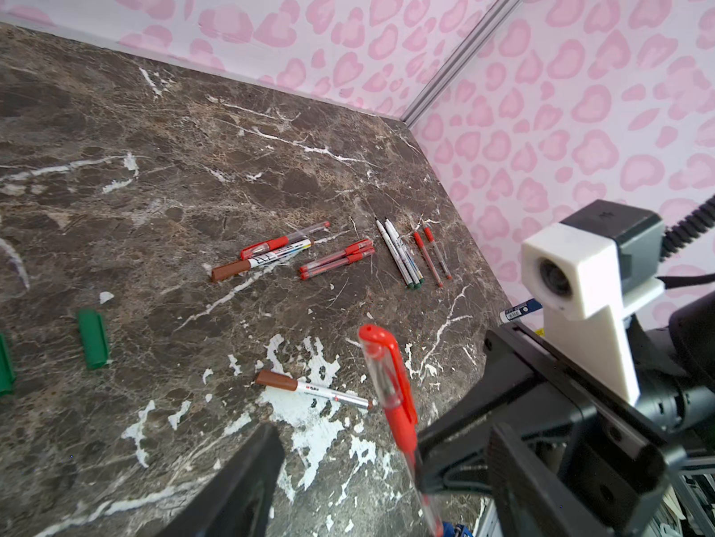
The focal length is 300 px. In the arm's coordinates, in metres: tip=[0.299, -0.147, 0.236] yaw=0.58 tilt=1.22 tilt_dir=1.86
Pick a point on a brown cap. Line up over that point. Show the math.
Brown cap: at (271, 379)
Where the gripper would land: (195, 488)
Gap right in the picture: about 0.037 m
Gap up in the picture: about 0.084 m
Picture right, in the arm's axes = (cos(yaw), sin(yaw)) = (cos(0.58), sin(0.58)) = (0.836, 0.548)
Picture up, in the arm's axes = (-sin(yaw), cos(yaw)) = (-0.548, 0.836)
Move = gap right * picture right + gap up * picture up = 0.037 * (0.836, 0.548) + 0.084 * (-0.548, 0.836) = (-0.015, 0.090) m
Target = tip + move = (0.299, -0.147) + (-0.015, 0.090) = (0.284, -0.057) m
Length of the move = sqrt((-0.015)^2 + 0.090^2) = 0.091 m
Lined up before the move (within 0.02 m)? 0.091 >= 0.02, so no
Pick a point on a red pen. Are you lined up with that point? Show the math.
Red pen: at (259, 249)
Where the gripper would land: (195, 488)
Gap right in the picture: about -0.008 m, after correcting for the viewing angle (in raw pixels, the point is right of the landing spot)
Gap up in the picture: about 0.220 m
Picture right, in the arm's axes = (cos(yaw), sin(yaw)) = (cos(0.58), sin(0.58)) = (0.836, 0.548)
Picture up, in the arm's axes = (-sin(yaw), cos(yaw)) = (-0.548, 0.836)
Move = gap right * picture right + gap up * picture up = -0.008 * (0.836, 0.548) + 0.220 * (-0.548, 0.836) = (-0.127, 0.180) m
Target = tip + move = (0.299, -0.147) + (-0.127, 0.180) = (0.172, 0.033) m
Length of the move = sqrt((-0.127)^2 + 0.180^2) = 0.220 m
Lined up (within 0.02 m)? 0.220 >= 0.02, so no
